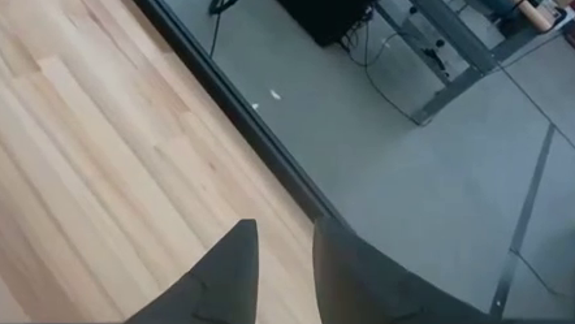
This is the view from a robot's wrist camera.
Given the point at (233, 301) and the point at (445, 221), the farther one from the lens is the point at (445, 221).
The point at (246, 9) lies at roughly 2.3 meters from the camera.
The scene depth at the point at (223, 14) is 2.2 meters.
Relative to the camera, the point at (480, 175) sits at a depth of 2.8 meters.
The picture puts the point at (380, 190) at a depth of 2.1 meters.
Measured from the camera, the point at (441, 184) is 2.5 meters away.
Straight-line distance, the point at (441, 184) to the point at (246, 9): 1.5 meters.
